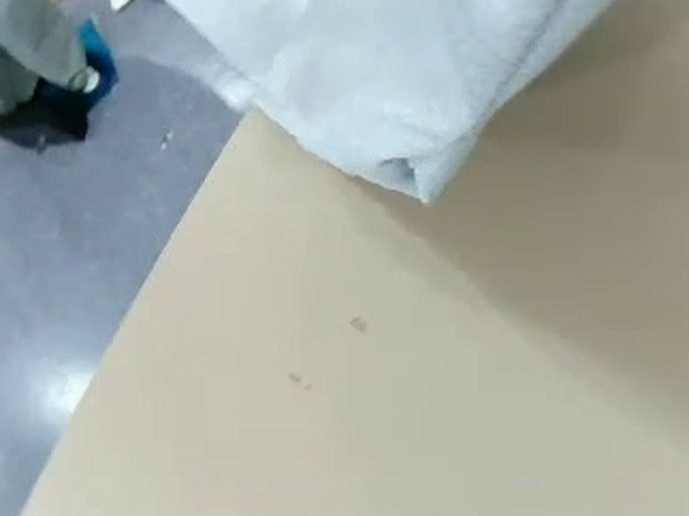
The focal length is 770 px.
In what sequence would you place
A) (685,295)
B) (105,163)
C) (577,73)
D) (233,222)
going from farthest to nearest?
(105,163) → (233,222) → (577,73) → (685,295)

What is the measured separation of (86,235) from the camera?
1.93m

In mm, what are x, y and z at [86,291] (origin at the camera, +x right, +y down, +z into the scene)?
(-652, 75, 1877)

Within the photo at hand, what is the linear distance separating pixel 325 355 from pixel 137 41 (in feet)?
5.85

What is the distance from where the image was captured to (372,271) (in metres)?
0.51

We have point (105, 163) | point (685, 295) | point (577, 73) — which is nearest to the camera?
point (685, 295)

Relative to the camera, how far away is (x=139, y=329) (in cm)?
59.7

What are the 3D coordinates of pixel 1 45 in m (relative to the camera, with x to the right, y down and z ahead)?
(-0.936, -0.605, 1.937)

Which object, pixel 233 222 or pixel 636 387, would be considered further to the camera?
pixel 233 222

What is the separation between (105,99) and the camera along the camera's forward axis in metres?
2.05

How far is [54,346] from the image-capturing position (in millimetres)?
1886

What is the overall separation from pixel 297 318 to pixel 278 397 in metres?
0.06

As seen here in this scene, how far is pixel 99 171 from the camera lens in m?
1.98

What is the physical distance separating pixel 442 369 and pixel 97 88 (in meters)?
1.85

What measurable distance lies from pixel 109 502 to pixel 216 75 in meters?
1.46

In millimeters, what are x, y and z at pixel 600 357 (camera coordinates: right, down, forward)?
(149, 55, 429)

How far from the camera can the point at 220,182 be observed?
59.6 centimetres

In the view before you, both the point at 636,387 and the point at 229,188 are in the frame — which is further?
the point at 229,188

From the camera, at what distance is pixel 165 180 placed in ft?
6.07

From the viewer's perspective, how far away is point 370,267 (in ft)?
1.69

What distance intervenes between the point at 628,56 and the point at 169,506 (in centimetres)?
45.2

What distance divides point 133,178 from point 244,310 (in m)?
1.45
